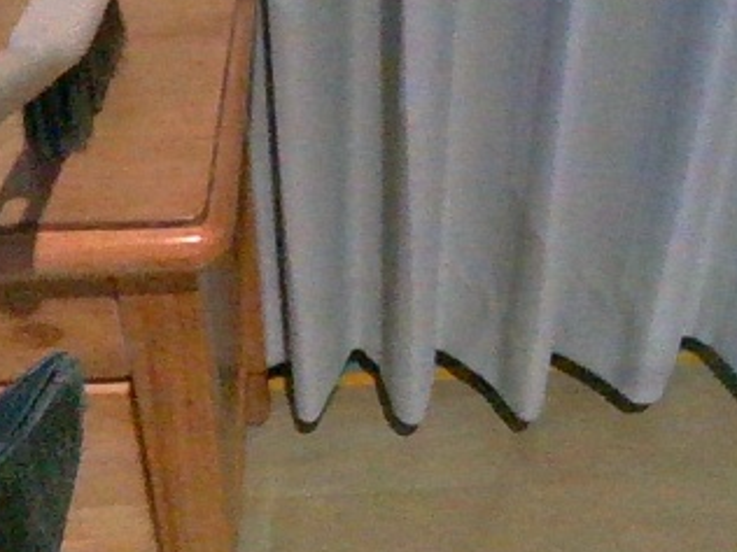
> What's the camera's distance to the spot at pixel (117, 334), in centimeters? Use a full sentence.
Relative to the camera, the spot at pixel (117, 334) sits at a depth of 45.4 cm.
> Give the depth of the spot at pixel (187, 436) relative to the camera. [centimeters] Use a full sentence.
The spot at pixel (187, 436) has a depth from the camera of 49.6 cm.
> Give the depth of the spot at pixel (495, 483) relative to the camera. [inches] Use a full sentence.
The estimated depth of the spot at pixel (495, 483) from the camera is 38.7 in.
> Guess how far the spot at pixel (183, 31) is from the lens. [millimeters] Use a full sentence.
The spot at pixel (183, 31) appears at a camera distance of 584 mm.
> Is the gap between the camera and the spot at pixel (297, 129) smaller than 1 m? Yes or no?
Yes.
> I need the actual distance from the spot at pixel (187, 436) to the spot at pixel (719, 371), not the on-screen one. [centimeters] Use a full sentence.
Taking depth into account, the spot at pixel (187, 436) and the spot at pixel (719, 371) are 79.0 cm apart.
